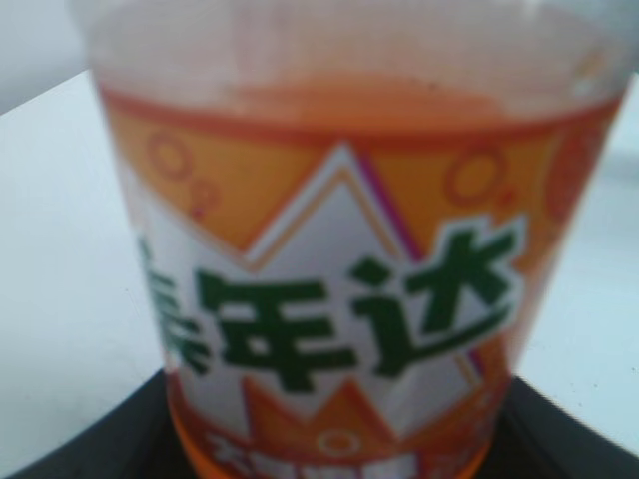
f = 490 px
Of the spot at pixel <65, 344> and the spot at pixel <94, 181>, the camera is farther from the spot at pixel <94, 181>.
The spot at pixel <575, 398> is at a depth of 199 millimeters.
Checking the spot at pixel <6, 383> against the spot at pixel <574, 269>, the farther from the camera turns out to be the spot at pixel <574, 269>.
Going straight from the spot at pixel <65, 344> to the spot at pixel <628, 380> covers 239 millimeters.
